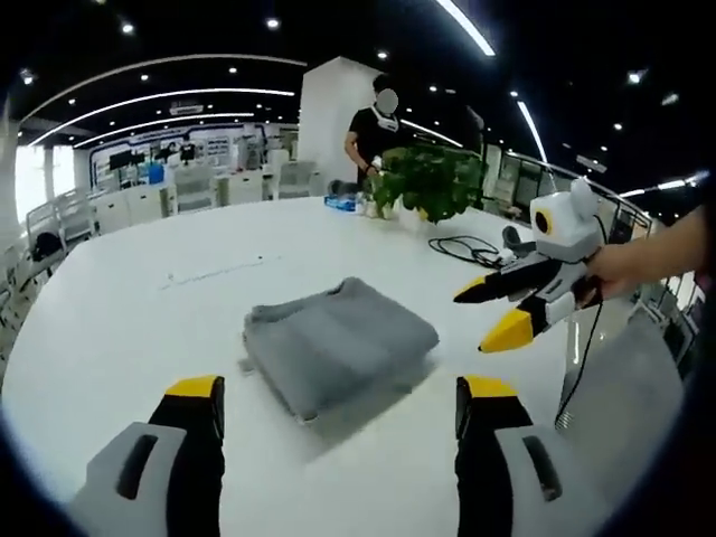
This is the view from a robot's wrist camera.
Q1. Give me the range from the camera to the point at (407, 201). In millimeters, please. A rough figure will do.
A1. I'd say 684 mm.

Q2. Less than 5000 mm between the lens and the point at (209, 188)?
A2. Yes.

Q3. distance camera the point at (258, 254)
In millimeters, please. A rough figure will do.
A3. I'd estimate 510 mm.

